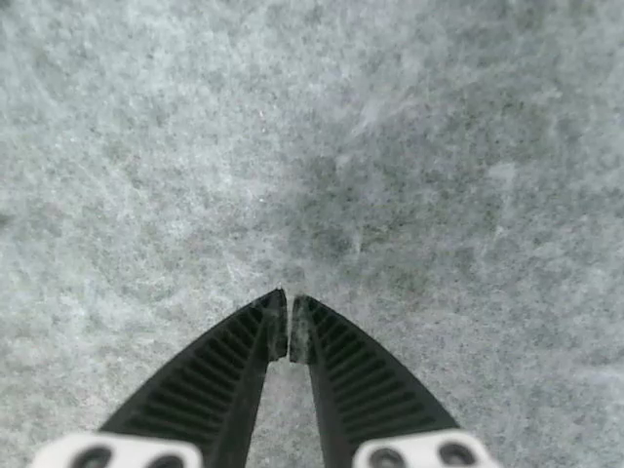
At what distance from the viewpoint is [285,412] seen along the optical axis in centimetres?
14.1

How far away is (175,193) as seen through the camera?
0.419 feet

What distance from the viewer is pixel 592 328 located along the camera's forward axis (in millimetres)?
132

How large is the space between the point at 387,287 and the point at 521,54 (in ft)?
0.235

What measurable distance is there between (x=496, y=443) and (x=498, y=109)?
0.339 feet

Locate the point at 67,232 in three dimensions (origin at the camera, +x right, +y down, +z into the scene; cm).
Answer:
(-7.0, 0.1, 13.1)

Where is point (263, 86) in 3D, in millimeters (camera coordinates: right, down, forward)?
(-11, -39, 120)

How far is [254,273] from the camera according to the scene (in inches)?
5.16

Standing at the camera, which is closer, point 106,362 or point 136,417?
point 136,417

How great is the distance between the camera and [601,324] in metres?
0.132

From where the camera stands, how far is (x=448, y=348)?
0.135m

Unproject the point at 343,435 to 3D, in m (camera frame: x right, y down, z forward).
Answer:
(0.007, 0.038, 0.082)

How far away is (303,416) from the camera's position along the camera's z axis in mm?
141

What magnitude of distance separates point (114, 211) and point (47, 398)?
6.8cm

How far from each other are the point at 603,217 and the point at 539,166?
0.024 meters

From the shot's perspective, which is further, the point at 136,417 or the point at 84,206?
the point at 84,206

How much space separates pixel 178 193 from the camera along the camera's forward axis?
0.419ft

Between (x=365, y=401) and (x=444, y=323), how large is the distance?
0.053 meters

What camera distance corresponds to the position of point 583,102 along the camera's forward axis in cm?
11.7

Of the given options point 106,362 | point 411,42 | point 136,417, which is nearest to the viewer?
point 136,417

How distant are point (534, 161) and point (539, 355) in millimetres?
59

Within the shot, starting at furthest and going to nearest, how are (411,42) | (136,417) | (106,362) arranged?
(106,362)
(411,42)
(136,417)
